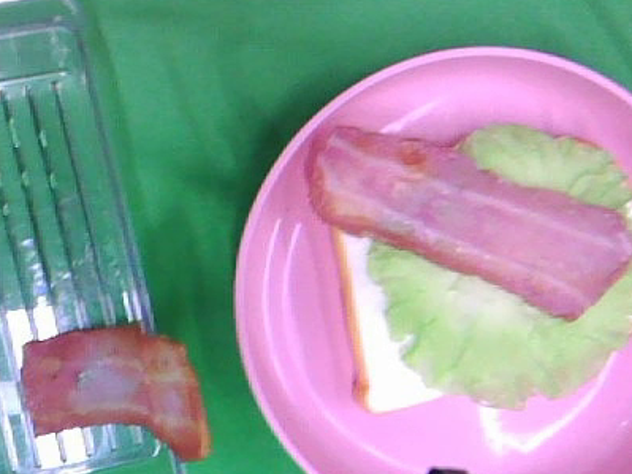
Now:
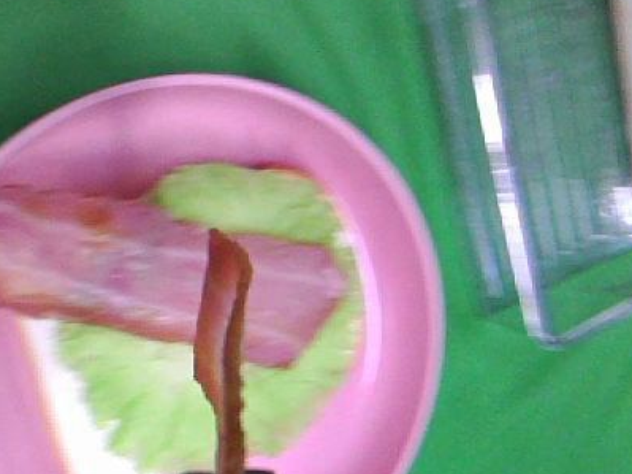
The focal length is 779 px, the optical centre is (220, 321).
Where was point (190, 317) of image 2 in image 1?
[487, 256]
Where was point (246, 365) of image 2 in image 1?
[533, 310]
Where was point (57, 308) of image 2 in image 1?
[373, 230]
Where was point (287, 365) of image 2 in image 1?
[571, 317]
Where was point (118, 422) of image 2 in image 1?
[412, 338]
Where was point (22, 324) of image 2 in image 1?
[341, 241]
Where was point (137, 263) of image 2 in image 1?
[444, 202]
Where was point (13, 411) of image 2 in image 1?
[317, 319]
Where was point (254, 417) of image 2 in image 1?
[535, 360]
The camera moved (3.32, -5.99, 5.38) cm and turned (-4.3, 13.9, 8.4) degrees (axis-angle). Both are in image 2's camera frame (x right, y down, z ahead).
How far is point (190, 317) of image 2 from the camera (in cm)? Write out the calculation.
Same point in image 1: (487, 256)
Lens distortion: small
Without the rotation = (487, 256) rotated by (4.3, -13.9, -8.4) degrees = (275, 178)
Shift in y = 178 - 317 = -139 px
Pixels from centre = 178 - 321 = -143 px
Depth = (focal length · move down - pixels from centre · move ahead) / shift = (779 · (-5.99) - (-143) · 5.38) / (-139) = (-4666.21 - (-769.34)) / (-139) = -3896.87 / (-139) = 28.0 cm
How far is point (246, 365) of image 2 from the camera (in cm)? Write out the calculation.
Same point in image 1: (533, 310)
Lens distortion: small
Without the rotation = (533, 310) rotated by (4.3, -13.9, -8.4) degrees = (322, 224)
Shift in y = 224 - 365 = -141 px
Pixels from centre = 224 - 321 = -97 px
Depth = (focal length · move down - pixels from centre · move ahead) / shift = (779 · (-5.99) - (-97) · 5.38) / (-141) = (-4666.21 - (-521.86)) / (-141) = -4144.35 / (-141) = 29.4 cm
